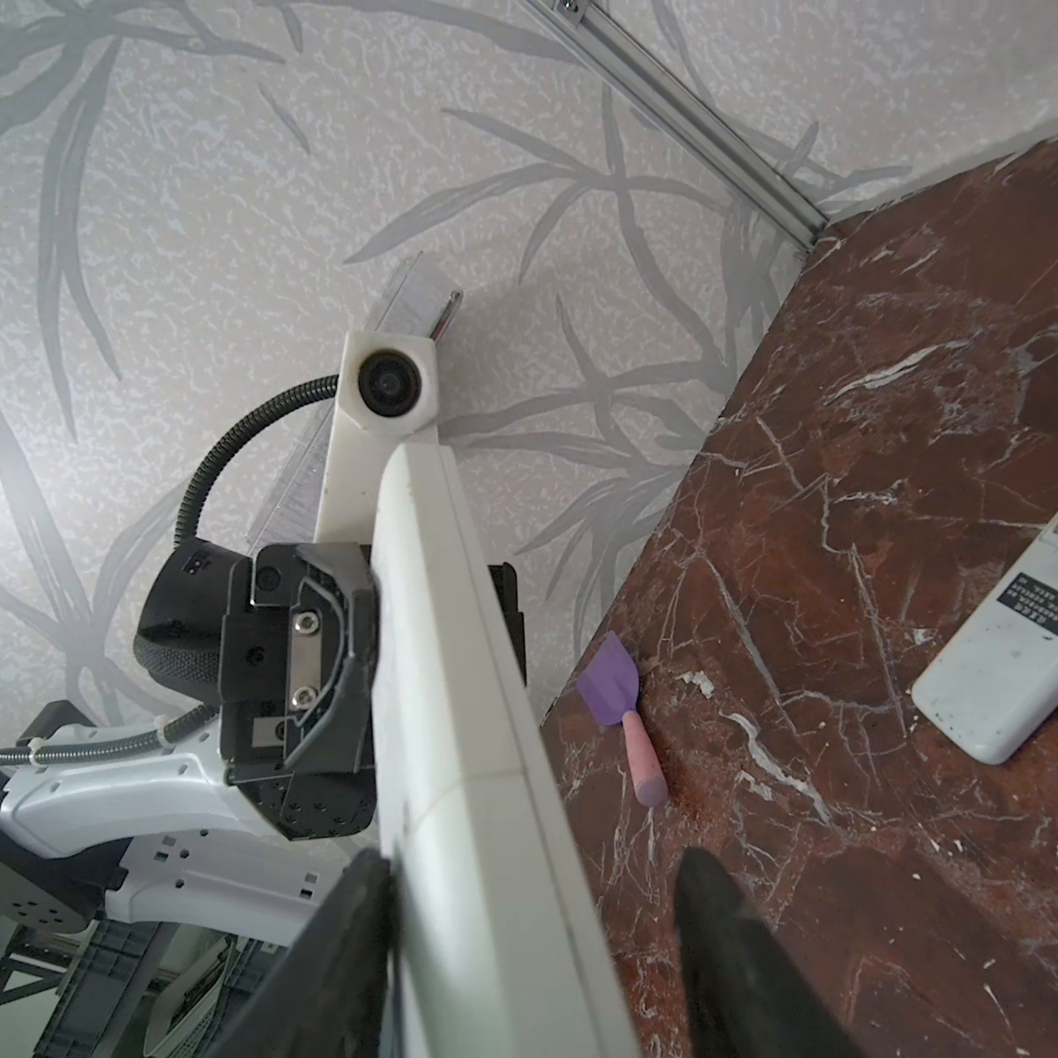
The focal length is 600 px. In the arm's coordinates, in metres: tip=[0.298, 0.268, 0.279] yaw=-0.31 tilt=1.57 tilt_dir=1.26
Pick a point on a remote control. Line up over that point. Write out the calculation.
Remote control: pixel (462, 733)
Going straight down, the gripper lands at: (518, 874)
Error right in the picture ≈ 0.020 m (as if seen from straight overhead; perspective puts the point's pixel left of the landing spot)
Error up in the picture ≈ -0.001 m
Picture right, in the arm's axes = (cos(yaw), sin(yaw)) = (cos(-0.31), sin(-0.31)) = (0.952, -0.305)
Picture up, in the arm's axes = (-sin(yaw), cos(yaw)) = (0.305, 0.952)
Move = error right × picture right + error up × picture up = 0.020 × (0.952, -0.305) + (-0.001) × (0.305, 0.952) = (0.019, -0.007) m
New position = tip + move = (0.298, 0.268) + (0.019, -0.007) = (0.317, 0.261) m
Length of the move = √(0.019² + (-0.007)²) = 0.02025 m
Lined up already (within 0.02 m)? 0.02025 ≥ 0.02, so no
